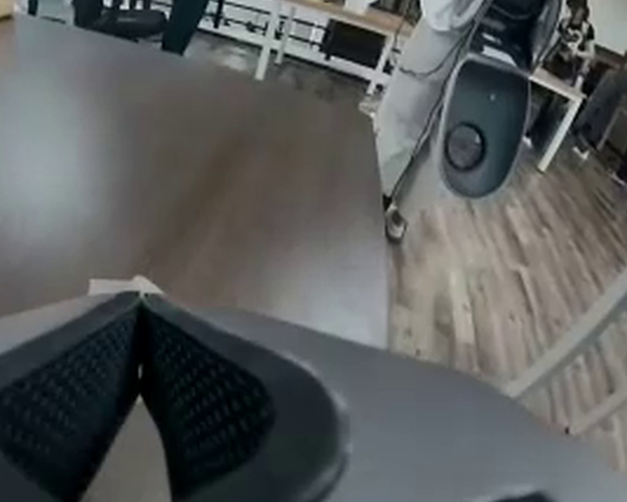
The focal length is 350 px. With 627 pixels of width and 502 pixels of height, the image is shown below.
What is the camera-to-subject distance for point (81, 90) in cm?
39.3

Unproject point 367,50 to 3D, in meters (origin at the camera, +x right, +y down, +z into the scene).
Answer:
(0.737, -2.102, 3.718)

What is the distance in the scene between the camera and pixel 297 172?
44.1 centimetres

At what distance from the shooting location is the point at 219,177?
0.375 m

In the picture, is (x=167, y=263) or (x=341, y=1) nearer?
(x=167, y=263)

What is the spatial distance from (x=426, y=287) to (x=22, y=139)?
162.2cm

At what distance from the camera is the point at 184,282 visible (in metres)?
0.263

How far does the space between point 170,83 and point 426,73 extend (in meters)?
1.092

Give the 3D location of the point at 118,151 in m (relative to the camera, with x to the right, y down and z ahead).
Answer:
(-0.205, -0.101, 0.335)

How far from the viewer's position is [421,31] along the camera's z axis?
1244mm

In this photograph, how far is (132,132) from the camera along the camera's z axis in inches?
14.54

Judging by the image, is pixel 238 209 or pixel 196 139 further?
pixel 196 139

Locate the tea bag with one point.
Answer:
(118, 287)

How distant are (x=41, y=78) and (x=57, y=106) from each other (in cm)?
10.4

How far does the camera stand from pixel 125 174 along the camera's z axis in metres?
0.315

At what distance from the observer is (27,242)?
21.4 cm

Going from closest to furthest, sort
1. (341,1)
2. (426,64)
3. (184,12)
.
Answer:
1. (426,64)
2. (184,12)
3. (341,1)

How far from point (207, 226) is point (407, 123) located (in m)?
1.330
